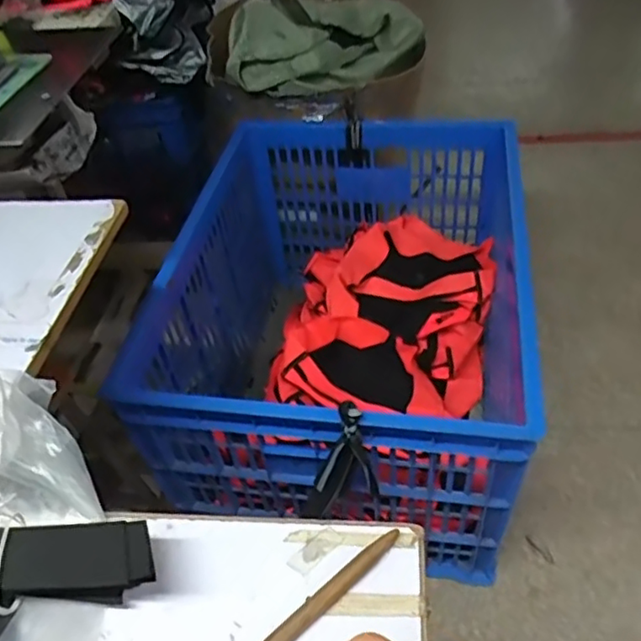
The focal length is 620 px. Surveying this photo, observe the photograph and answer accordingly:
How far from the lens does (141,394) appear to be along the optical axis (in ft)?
2.820

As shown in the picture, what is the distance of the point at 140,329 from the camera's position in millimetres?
1019

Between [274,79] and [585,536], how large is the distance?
3.737 feet

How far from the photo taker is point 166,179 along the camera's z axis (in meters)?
1.671

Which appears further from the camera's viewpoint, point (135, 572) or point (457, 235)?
point (457, 235)

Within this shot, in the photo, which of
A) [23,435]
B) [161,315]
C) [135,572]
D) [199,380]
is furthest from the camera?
[199,380]

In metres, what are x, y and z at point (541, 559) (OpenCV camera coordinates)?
(0.408, 0.443, 1.141)

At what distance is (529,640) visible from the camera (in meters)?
1.065

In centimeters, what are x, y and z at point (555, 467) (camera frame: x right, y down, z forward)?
(48.9, 30.5, 128.3)

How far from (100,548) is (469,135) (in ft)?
3.705

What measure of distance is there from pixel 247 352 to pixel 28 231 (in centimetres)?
80.0

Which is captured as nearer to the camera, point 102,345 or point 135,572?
point 135,572

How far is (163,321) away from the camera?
1.070 metres

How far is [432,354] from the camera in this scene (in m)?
1.290

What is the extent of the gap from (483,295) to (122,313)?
0.925m

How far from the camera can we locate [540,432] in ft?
2.572

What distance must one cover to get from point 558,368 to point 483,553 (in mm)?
503

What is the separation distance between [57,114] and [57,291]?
0.438 m

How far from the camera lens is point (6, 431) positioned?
0.433m

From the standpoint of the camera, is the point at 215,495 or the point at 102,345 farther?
the point at 102,345

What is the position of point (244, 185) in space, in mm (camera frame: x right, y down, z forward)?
(-173, -308, 1407)

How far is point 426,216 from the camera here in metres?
1.520

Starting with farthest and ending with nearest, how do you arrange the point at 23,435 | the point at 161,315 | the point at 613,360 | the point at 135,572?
the point at 613,360 > the point at 161,315 > the point at 23,435 > the point at 135,572
